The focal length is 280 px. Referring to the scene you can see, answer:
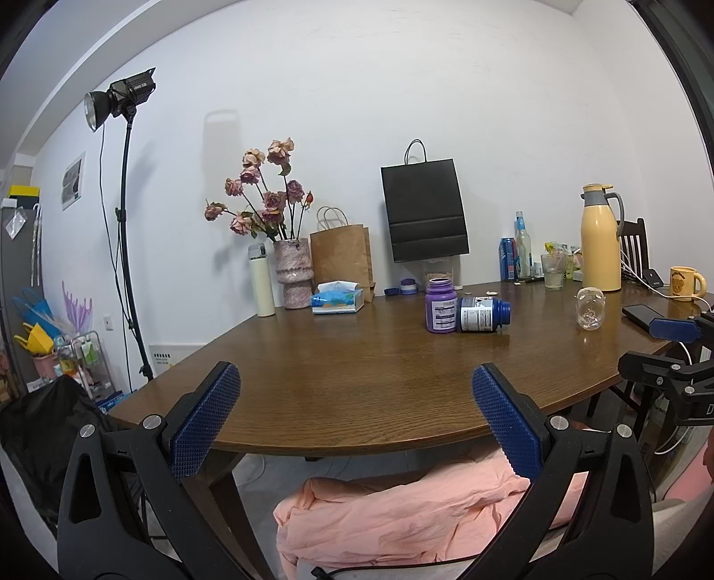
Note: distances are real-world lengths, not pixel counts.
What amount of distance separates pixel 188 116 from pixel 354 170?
0.874 m

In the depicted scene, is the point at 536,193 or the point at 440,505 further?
the point at 536,193

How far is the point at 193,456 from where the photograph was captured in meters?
0.062

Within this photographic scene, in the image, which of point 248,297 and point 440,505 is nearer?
point 440,505

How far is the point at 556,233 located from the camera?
3.060ft

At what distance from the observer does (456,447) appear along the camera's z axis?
29.0 cm

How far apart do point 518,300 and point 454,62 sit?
1042 millimetres

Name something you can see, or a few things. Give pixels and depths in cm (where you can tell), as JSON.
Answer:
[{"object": "black bag", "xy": [424, 210], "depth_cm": 84.2}, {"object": "clear container", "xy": [440, 271]}]

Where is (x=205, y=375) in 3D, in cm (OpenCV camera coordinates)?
(-25.9, 15.9, 40.8)

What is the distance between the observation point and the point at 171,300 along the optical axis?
1066 millimetres

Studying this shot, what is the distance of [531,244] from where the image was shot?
0.945 metres

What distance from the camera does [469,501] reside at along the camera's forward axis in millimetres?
206

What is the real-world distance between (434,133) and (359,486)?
1.093 m

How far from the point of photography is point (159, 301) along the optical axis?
3.512 ft

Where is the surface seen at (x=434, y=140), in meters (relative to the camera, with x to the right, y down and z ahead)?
(0.304, -0.546, 0.920)

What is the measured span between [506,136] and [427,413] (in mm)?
1124

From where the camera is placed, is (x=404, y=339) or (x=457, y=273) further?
(x=457, y=273)

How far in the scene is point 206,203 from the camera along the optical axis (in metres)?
1.001
